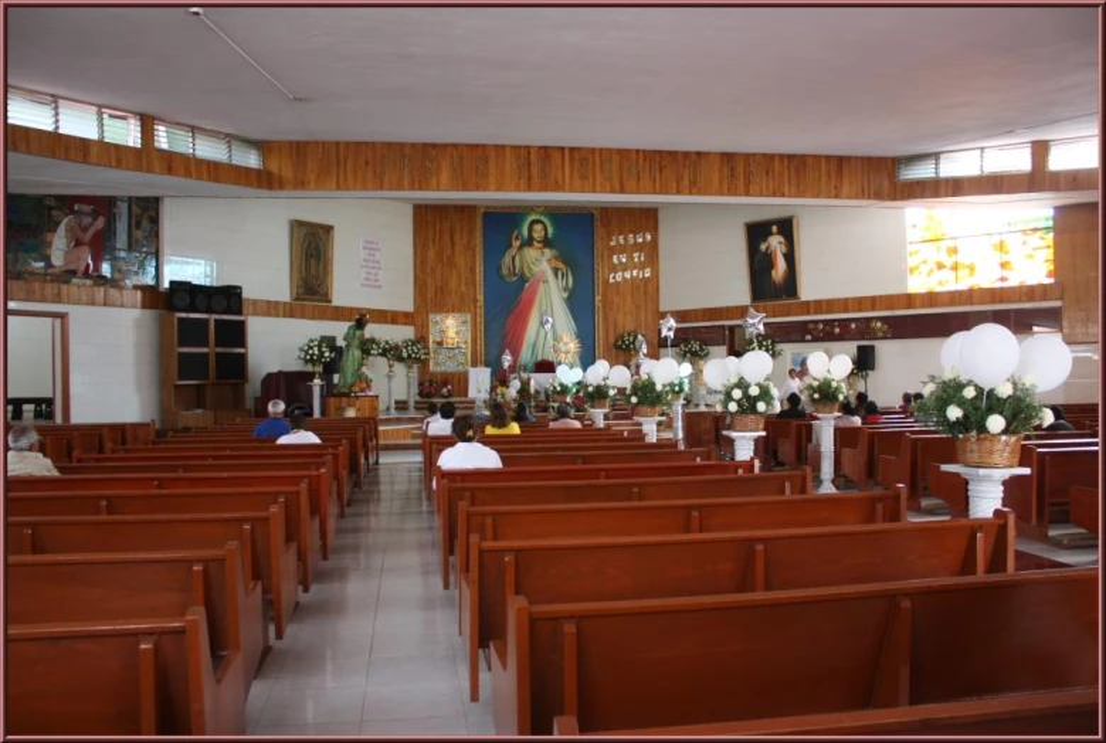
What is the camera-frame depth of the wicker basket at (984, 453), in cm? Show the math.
Edges: (955, 450), (1020, 451)
Real span across the view ≈ 33.9 cm
Apparent span = √((1020 − 955)² + (451 − 450)²) = 65 px
Focal length ≈ 850 px
Distance = focal length × real span / apparent span = 850 × 33.9 / 65 = 443.3 cm
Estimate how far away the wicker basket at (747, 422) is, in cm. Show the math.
Edges: (729, 422), (764, 422)
Real span across the view ≈ 30.7 cm
Apparent span = 764 − 729 = 35 px
Distance = focal length × real span / apparent span = 850 × 30.7 / 35 = 745.6 cm
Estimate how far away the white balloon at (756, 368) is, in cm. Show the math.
Edges: (739, 366), (773, 366)
Real span across the view ≈ 29.5 cm
Apparent span = 773 − 739 = 34 px
Distance = focal length × real span / apparent span = 850 × 29.5 / 34 = 737.5 cm
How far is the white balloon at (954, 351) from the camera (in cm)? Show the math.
Edges: (957, 332), (947, 372)
Real span across the view ≈ 23.8 cm
Apparent span = √((957 − 947)² + (372 − 332)²) = 41 px
Distance = focal length × real span / apparent span = 850 × 23.8 / 41 = 493.4 cm
